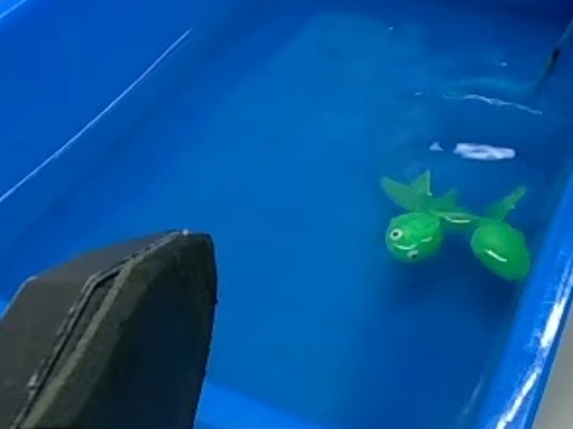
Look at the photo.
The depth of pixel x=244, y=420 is 136 mm.
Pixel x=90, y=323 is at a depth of 69 mm.
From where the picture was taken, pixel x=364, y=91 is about 304 mm away.
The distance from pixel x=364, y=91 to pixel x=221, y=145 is 62 mm.
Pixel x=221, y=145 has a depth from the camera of 288 mm.
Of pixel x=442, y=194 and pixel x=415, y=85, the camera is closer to pixel x=442, y=194.
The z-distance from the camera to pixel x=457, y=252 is 237 mm.
